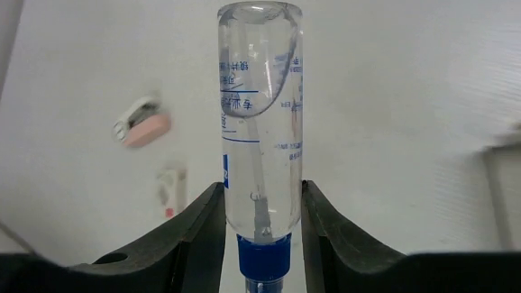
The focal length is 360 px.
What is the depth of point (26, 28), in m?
0.539
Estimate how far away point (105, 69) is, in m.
0.454
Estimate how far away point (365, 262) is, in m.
0.068
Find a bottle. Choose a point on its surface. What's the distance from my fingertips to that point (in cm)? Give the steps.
Where the fingertips would meet: at (265, 189), depth ≈ 14.9 cm
Bottle: at (259, 32), depth ≈ 12.5 cm
Forward = object depth - fingertip depth = 12.5 - 14.9 = -2.4 cm
Right of the fingertips ≈ -0.1 cm
Down from the fingertips ≈ -5.8 cm
Total distance = √(forward² + right² + down²) = √((-2.4)² + (-0.1)² + (-5.8)²) = 6.3 cm
